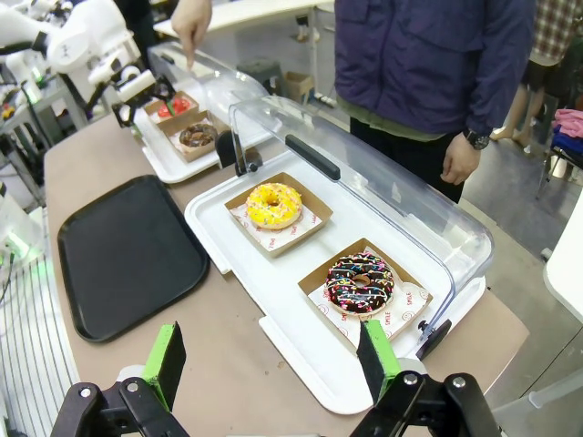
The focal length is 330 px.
Is the yellow donut's width bigger than 6 cm?
Yes.
If I drew a straight line from the yellow donut located at 274,204 to the black tray located at 132,257, how long would it be?
28.9 cm.
What's the distance to the yellow donut from the camera position?
58.5 cm.
From the camera, how far is the black tray?
58.7 cm.
